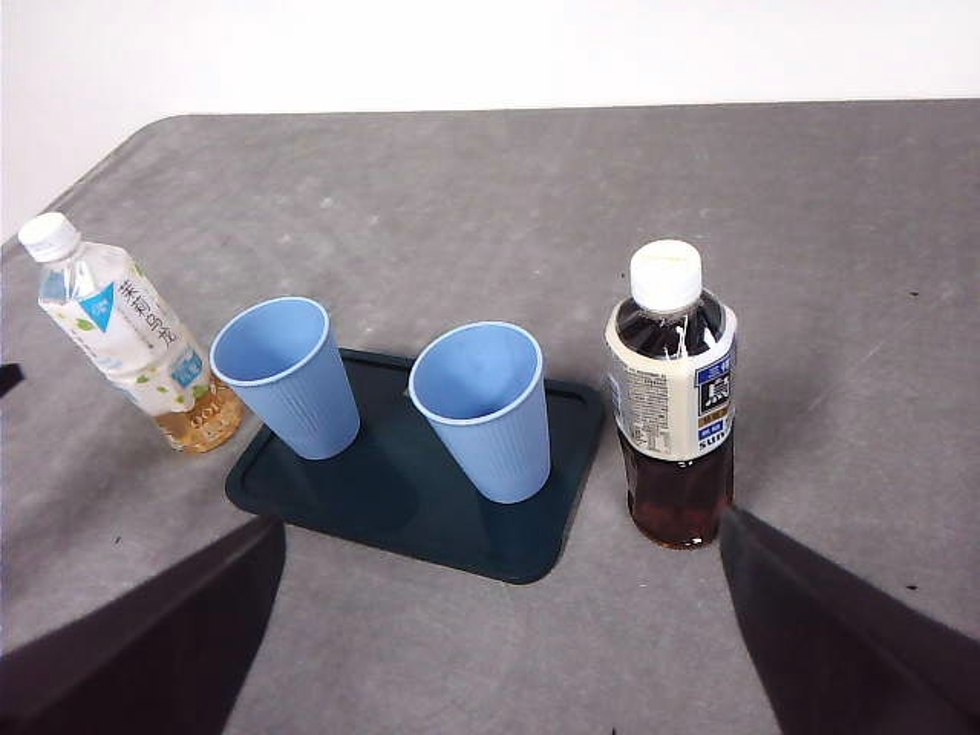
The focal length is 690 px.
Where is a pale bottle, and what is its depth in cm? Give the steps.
Pixel: (130, 345)
Edges: (30, 220), (229, 439)
Apparent size = √((229 - 30)² + (439 - 220)²) = 296 px
Actual size ≈ 21.2 cm
Depth = focal length × actual size / apparent size = 690 × 21.2 / 296 = 49.4 cm
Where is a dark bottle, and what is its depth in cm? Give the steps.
Pixel: (676, 398)
Edges: (611, 392), (731, 395)
Apparent size = √((731 - 611)² + (395 - 392)²) = 120 px
Actual size ≈ 5.8 cm
Depth = focal length × actual size / apparent size = 690 × 5.8 / 120 = 33.4 cm
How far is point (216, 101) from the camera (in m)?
0.96
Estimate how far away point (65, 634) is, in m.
0.08
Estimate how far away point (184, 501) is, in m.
0.54
